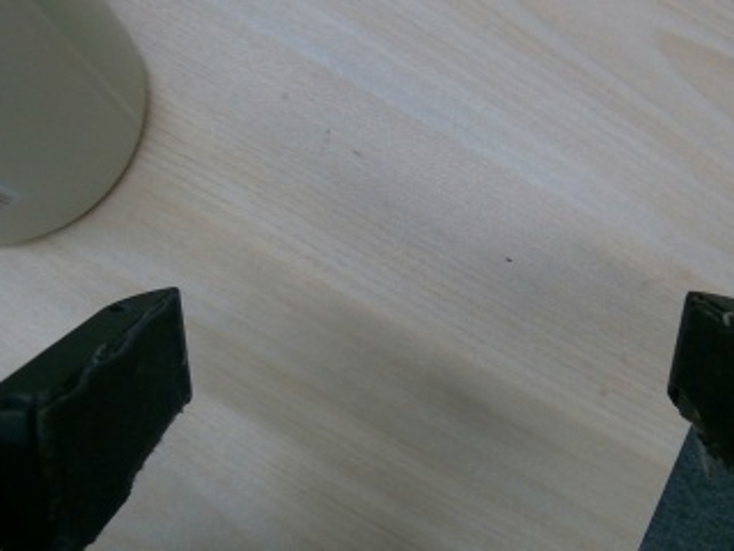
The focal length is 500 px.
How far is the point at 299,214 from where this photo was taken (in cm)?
14.6

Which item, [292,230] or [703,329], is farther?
[292,230]

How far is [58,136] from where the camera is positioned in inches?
4.58

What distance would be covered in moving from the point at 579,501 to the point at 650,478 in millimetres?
23

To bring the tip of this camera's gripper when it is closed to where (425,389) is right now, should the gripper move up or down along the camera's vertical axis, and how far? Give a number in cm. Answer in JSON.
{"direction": "down", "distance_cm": 2.6}

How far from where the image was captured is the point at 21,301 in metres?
0.141

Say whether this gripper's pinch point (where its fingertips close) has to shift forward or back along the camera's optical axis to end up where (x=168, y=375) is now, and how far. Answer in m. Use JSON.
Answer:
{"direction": "back", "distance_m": 0.027}

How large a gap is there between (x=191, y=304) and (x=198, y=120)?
5.4 centimetres

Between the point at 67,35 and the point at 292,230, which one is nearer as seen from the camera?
the point at 67,35

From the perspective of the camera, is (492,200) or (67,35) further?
(492,200)

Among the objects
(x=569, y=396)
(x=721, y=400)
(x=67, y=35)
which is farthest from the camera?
(x=569, y=396)

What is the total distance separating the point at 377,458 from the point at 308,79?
0.112 metres

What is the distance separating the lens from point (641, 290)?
0.486 feet

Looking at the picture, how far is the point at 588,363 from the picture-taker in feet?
0.476

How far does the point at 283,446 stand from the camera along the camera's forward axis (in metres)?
0.139

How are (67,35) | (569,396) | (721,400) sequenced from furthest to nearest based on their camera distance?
(569,396) → (67,35) → (721,400)

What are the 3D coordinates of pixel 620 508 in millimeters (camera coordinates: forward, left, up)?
(141, -74, -68)

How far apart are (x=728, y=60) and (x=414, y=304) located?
0.130 meters

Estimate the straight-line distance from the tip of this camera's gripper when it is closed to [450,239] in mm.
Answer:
40

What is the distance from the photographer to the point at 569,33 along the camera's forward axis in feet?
0.509

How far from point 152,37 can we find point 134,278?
72 mm

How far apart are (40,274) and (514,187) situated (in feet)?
0.455

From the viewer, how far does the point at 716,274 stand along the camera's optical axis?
150mm

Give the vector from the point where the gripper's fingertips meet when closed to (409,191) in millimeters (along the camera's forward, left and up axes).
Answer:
(36, 0, 31)

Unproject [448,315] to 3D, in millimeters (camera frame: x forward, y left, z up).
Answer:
(145, -24, -12)

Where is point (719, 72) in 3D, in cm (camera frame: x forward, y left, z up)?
(15.6, -11.4, 6.6)

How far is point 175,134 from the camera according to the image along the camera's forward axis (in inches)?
5.79
